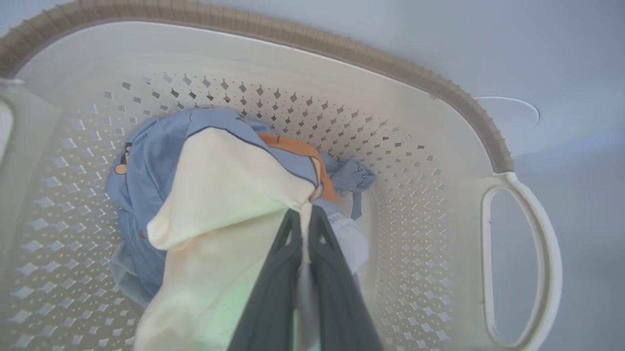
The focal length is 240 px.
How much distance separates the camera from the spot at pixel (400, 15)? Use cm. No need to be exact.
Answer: 12 centimeters
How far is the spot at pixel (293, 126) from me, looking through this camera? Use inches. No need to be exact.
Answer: 8 inches
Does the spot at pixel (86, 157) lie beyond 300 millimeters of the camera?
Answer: nope
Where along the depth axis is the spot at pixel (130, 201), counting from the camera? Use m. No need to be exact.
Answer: 0.17 meters
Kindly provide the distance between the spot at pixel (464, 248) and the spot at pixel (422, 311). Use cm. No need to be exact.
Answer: 6 centimeters
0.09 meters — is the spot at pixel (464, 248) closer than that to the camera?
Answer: nope
